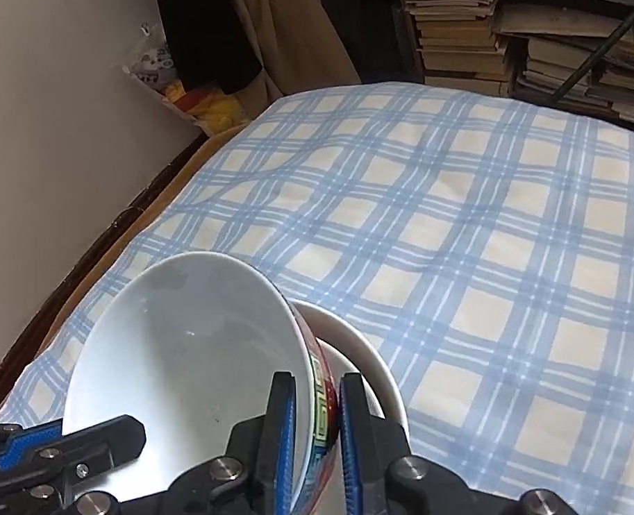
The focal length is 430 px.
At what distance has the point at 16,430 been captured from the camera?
0.413 ft

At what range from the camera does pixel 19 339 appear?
3.027ft

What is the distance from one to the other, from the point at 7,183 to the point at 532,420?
1084 millimetres

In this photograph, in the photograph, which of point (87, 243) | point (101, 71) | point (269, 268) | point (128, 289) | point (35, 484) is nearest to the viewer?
point (35, 484)

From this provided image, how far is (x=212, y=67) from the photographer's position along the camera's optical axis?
89.5cm

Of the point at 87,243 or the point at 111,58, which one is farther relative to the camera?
the point at 87,243

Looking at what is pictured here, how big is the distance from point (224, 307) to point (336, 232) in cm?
15.3

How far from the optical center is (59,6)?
29.65 inches

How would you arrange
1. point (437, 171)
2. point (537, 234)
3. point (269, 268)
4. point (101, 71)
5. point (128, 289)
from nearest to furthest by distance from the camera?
point (128, 289) → point (537, 234) → point (269, 268) → point (437, 171) → point (101, 71)

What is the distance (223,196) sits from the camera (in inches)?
14.73

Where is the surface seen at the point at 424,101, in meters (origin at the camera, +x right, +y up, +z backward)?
(0.102, 0.149, -0.382)

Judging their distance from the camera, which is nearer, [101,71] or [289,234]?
[289,234]

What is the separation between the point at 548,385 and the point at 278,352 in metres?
0.14

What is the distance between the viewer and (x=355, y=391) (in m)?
0.11

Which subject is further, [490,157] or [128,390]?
[490,157]

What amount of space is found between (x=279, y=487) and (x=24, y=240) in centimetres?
109.2

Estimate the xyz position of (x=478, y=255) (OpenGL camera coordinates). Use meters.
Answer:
(0.098, 0.002, -0.250)

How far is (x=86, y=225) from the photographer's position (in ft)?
3.36

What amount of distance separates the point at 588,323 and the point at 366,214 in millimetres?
168

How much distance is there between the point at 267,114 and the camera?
1.602 ft

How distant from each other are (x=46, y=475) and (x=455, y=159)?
1.051ft

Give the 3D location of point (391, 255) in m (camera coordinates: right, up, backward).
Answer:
(0.047, 0.002, -0.272)

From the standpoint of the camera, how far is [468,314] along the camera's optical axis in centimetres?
22.4
